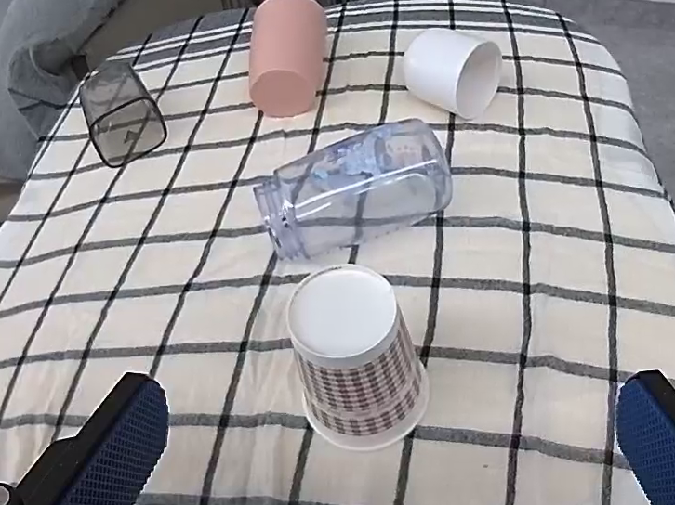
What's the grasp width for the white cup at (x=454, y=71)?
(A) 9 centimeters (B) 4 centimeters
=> A
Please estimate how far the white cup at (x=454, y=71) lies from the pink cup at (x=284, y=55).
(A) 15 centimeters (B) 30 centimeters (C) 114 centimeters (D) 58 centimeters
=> A
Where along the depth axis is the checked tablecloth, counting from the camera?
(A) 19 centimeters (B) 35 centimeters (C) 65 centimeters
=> B
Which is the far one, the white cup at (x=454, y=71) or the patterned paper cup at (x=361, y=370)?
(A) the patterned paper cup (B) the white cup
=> B
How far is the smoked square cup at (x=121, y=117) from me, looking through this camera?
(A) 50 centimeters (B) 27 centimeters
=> A
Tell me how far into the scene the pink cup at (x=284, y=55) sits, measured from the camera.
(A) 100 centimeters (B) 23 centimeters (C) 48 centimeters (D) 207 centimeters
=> C
